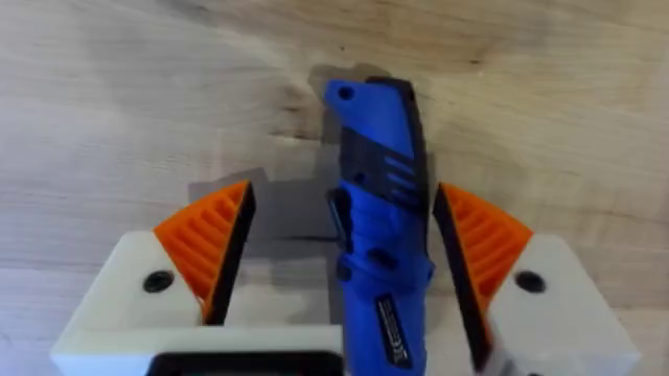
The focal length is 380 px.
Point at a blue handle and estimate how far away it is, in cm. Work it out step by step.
Position in the image: (379, 196)
Edges: (338, 230), (426, 224)
Apparent size = √((426 - 338)² + (230 - 224)²) = 88 px
Physical size ≈ 4.6 cm
Depth = focal length · physical size / apparent size = 380 · 4.6 / 88 = 19.9 cm
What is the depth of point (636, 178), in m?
0.258
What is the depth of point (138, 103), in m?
0.196
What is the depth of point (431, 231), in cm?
24.3
